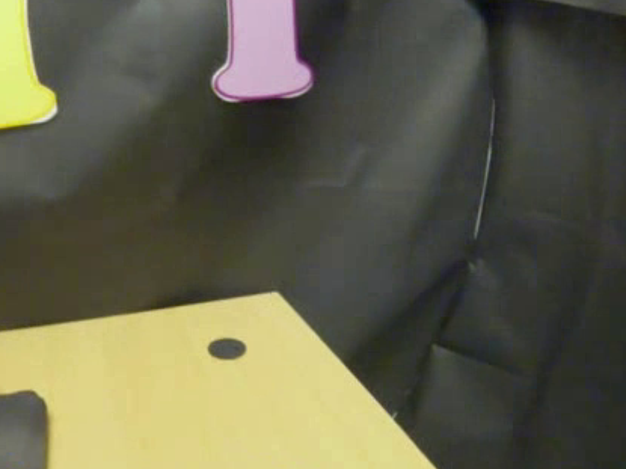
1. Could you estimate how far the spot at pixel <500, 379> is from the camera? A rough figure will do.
about 964 mm
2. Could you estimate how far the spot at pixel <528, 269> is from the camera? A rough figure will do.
about 898 mm
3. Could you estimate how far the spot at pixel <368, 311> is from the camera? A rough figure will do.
about 913 mm
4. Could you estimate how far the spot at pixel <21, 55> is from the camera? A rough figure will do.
about 512 mm
